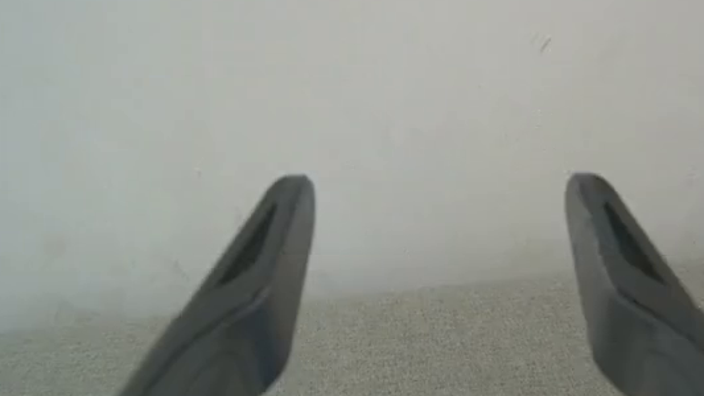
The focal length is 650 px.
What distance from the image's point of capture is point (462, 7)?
43.8 centimetres

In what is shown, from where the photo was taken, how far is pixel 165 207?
20.81 inches

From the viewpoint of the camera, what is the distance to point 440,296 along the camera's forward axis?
41.4 centimetres

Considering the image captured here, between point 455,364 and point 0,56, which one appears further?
point 0,56

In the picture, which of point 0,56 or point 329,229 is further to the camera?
point 329,229

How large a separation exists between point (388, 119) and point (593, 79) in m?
0.157

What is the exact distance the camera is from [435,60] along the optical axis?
45.9 cm

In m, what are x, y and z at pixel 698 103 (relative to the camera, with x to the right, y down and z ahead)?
(0.270, -0.071, 0.475)

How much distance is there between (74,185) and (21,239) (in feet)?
0.217

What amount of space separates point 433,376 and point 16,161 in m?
0.342

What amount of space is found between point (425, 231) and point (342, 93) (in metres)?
0.139

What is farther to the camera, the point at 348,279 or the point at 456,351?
the point at 348,279

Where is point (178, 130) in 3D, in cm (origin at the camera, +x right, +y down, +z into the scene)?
(-12.3, -5.0, 49.2)

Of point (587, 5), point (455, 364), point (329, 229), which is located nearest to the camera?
point (455, 364)

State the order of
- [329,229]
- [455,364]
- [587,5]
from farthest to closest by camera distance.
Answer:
[329,229], [587,5], [455,364]

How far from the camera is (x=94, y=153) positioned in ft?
1.654

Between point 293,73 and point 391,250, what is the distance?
170mm

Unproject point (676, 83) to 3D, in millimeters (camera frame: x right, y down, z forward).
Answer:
(247, -85, 465)

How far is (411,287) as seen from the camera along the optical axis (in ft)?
1.857

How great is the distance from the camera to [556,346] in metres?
0.357

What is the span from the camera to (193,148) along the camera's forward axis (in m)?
0.501

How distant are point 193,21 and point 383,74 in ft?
0.434

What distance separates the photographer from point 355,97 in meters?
0.476
